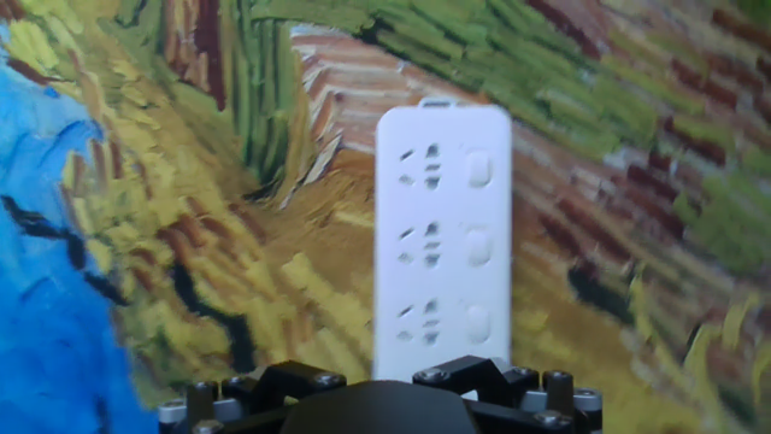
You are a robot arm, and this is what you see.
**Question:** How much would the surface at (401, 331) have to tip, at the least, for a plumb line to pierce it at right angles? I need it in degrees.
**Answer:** 1 degree

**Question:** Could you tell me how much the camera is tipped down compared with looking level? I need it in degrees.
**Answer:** 86 degrees

